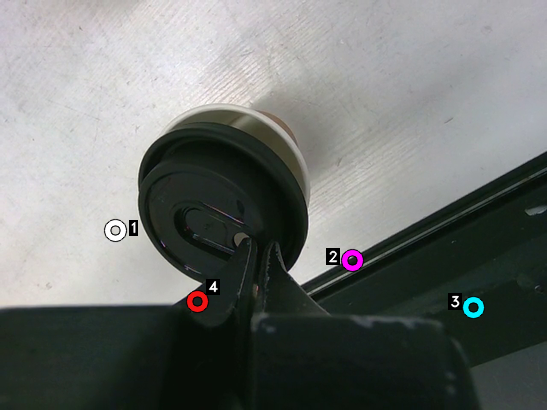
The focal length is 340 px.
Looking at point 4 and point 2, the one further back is point 2.
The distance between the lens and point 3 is 28.4 cm.
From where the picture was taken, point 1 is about 31.0 cm away.
